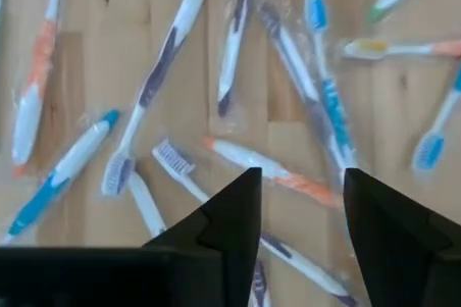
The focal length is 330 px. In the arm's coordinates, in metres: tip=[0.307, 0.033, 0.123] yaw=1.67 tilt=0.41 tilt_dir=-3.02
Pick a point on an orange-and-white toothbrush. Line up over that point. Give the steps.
Orange-and-white toothbrush: at (274, 176)
Spot straight below the gripper: (287, 159)
Offset right in the picture ≈ -0.009 m
Offset up in the picture ≈ -0.013 m
Picture right, in the arm's axes = (cos(yaw), sin(yaw)) = (cos(1.67), sin(1.67)) = (-0.099, 0.995)
Picture up, in the arm's axes = (-sin(yaw), cos(yaw)) = (-0.995, -0.099)
Move = offset right · picture right + offset up · picture up = -0.009 · (-0.099, 0.995) + (-0.013) · (-0.995, -0.099) = (0.014, -0.008) m
Target = tip + move = (0.307, 0.033) + (0.014, -0.008) = (0.321, 0.025) m
Length of the move = √(0.014² + (-0.008)²) = 0.016 m
Already lined up (within 0.02 m)? 0.016 < 0.02, so yes
